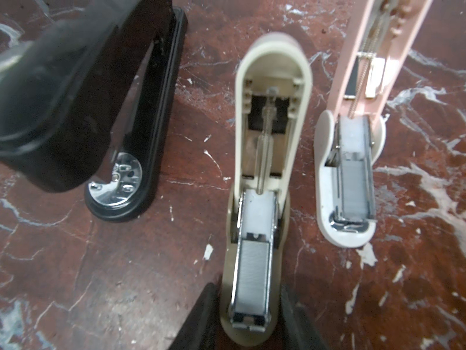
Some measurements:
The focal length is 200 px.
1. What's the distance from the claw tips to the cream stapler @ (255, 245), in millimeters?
approx. 24 mm
